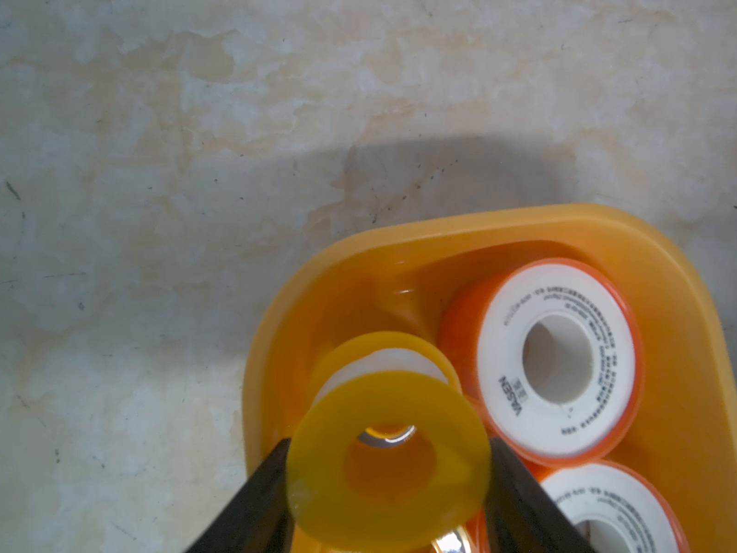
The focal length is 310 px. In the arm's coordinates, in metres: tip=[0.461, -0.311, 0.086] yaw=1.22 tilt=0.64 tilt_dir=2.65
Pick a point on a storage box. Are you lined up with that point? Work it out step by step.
Storage box: pixel (567, 222)
Spot straight below the gripper: (383, 403)
Offset right in the image: about 0.059 m
Offset up in the image: about 0.071 m
Image right, in the arm's axes = (cos(yaw), sin(yaw)) = (cos(1.22), sin(1.22)) = (0.344, 0.939)
Image up, in the arm's axes = (-sin(yaw), cos(yaw)) = (-0.939, 0.344)
Move = offset right * image right + offset up * image up = 0.059 * (0.344, 0.939) + 0.071 * (-0.939, 0.344) = (-0.046, 0.080) m
New position = tip + move = (0.461, -0.311) + (-0.046, 0.080) = (0.415, -0.231) m
Length of the move = sqrt((-0.046)^2 + 0.080^2) = 0.092 m
Lined up (within 0.02 m)? 0.092 >= 0.02, so no
